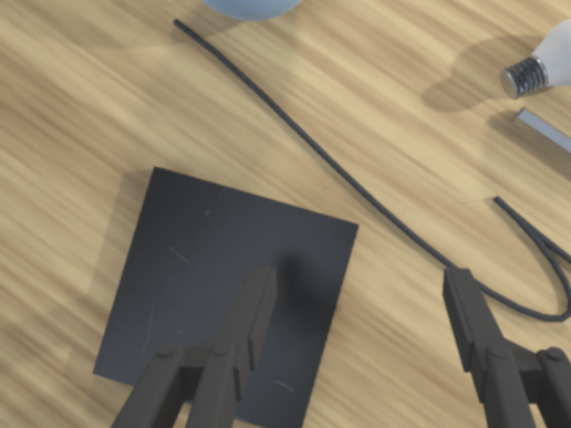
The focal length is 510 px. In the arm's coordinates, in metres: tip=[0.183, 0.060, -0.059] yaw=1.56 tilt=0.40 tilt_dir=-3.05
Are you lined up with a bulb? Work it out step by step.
Bulb: at (561, 59)
Spot straight below the gripper: (362, 271)
Error right in the image ≈ 0.078 m
Error up in the image ≈ 0.085 m
Image right, in the arm's axes = (cos(yaw), sin(yaw)) = (cos(1.56), sin(1.56)) = (0.011, 1.000)
Image up, in the arm's axes = (-sin(yaw), cos(yaw)) = (-1.000, 0.011)
Move = error right × image right + error up × image up = 0.078 × (0.011, 1.000) + 0.085 × (-1.000, 0.011) = (-0.084, 0.079) m
Target = tip + move = (0.183, 0.060) + (-0.084, 0.079) = (0.099, 0.139) m
Distance to move = √((-0.084)² + 0.079²) = 0.115 m
Lined up (within 0.02 m)? 0.115 ≥ 0.02, so no
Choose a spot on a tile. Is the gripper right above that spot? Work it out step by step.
Tile: at (204, 275)
Spot straight below the gripper: (362, 271)
Error right in the image ≈ -0.066 m
Error up in the image ≈ -0.002 m
Image right, in the arm's axes = (cos(yaw), sin(yaw)) = (cos(1.56), sin(1.56)) = (0.011, 1.000)
Image up, in the arm's axes = (-sin(yaw), cos(yaw)) = (-1.000, 0.011)
Move = error right × image right + error up × image up = -0.066 × (0.011, 1.000) + (-0.002) × (-1.000, 0.011) = (0.001, -0.066) m
Target = tip + move = (0.183, 0.060) + (0.001, -0.066) = (0.184, -0.006) m
Distance to move = √(0.001² + (-0.066)²) = 0.066 m
Lined up (within 0.02 m)? 0.066 ≥ 0.02, so no
